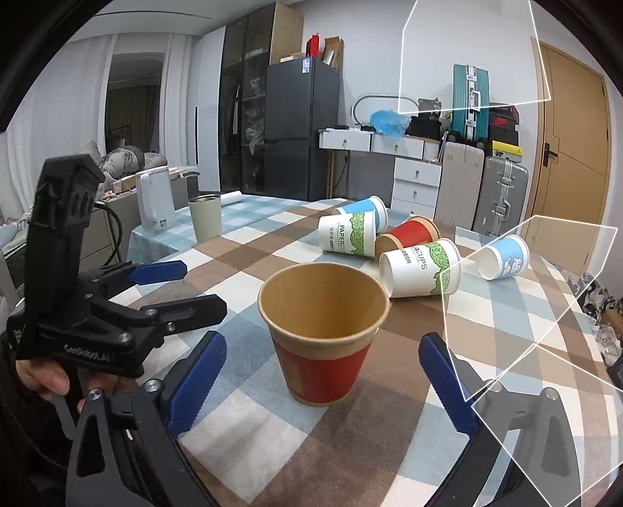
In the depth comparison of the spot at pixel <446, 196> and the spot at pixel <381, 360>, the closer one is the spot at pixel <381, 360>.
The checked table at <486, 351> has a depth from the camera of 19.2 cm.
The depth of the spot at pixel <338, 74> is 175.1 cm.
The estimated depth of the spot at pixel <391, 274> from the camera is 25.0 cm.
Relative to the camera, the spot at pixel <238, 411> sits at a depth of 14.4 cm.
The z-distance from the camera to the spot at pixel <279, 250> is 38.2 cm.
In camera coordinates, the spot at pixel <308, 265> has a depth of 16.3 cm.
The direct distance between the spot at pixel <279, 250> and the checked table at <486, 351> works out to 32.5 cm.
